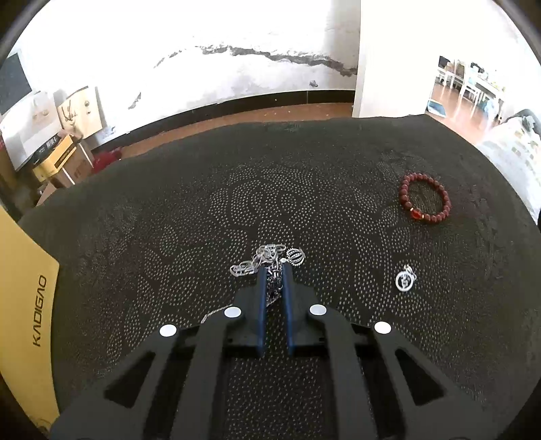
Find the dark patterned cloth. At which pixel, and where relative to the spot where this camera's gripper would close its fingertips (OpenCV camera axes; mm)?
(169, 237), offset (-82, -20, 22)

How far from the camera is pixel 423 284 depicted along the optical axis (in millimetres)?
114

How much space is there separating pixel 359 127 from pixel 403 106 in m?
1.41

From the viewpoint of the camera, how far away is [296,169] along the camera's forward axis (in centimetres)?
19.0

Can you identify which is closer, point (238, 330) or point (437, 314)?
point (238, 330)

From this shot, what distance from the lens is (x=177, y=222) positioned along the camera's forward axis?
0.16 metres

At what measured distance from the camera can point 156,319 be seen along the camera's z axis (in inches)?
4.44

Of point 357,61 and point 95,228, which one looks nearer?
point 95,228

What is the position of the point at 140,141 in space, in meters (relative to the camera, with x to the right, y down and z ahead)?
(-0.963, -0.574, 1.227)

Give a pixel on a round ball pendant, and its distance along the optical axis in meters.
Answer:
(295, 256), 0.137 meters

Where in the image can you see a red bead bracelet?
[425, 197]

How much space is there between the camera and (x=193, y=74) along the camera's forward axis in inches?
39.65

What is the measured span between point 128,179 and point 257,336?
239 millimetres

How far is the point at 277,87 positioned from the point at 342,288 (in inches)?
56.18

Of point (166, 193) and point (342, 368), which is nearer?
point (342, 368)

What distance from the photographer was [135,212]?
0.568 ft

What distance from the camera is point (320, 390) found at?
0.276ft

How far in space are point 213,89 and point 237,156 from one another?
124.3cm

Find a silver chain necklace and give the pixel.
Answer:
(262, 259)

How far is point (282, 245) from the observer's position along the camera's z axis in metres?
0.14

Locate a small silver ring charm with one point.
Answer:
[405, 279]

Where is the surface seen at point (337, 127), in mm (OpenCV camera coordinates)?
(86, -119, 240)
